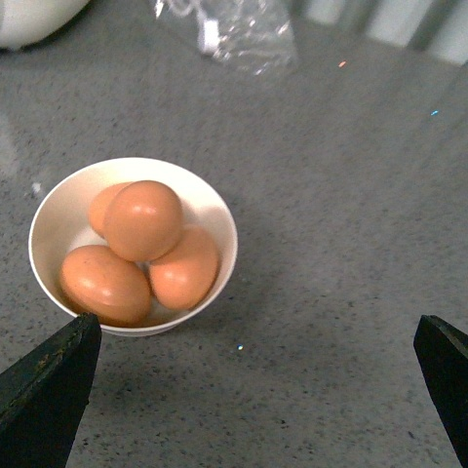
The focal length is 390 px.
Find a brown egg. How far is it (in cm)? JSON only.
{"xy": [104, 285], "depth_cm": 20.9}
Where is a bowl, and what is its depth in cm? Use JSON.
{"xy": [60, 228], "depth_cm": 23.8}
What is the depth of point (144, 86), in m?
0.375
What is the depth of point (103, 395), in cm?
21.8
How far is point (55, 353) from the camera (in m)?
0.082
